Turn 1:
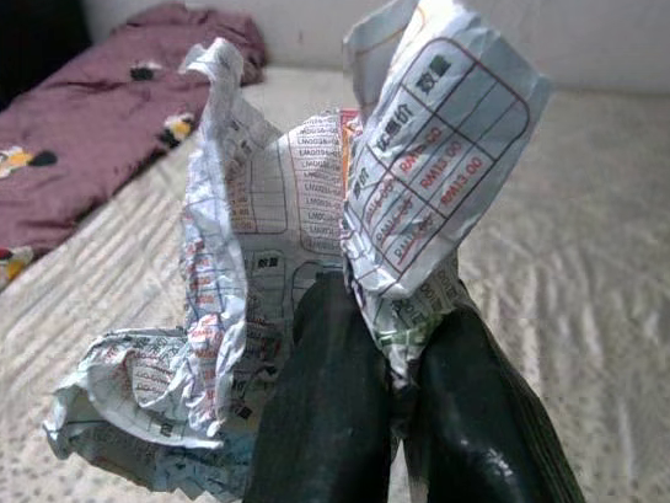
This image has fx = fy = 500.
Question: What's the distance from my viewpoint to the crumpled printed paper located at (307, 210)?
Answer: 10.1 cm

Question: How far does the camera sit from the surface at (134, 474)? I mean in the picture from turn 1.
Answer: 10.4 cm

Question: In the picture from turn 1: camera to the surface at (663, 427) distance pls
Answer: 49.0 cm

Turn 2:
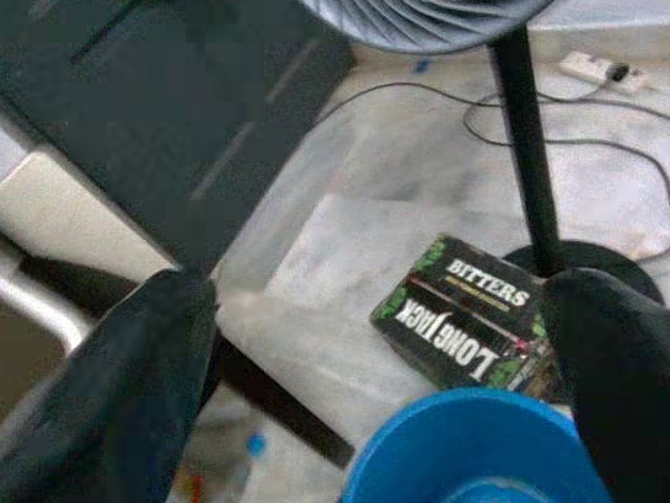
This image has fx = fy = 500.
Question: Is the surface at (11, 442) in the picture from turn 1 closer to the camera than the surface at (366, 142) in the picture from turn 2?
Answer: yep

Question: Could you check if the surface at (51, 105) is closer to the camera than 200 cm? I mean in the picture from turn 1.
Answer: yep

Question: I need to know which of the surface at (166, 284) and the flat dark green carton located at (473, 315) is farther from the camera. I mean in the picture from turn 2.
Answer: the flat dark green carton located at (473, 315)

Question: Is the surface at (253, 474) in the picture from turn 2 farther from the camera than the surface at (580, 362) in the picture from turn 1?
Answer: yep

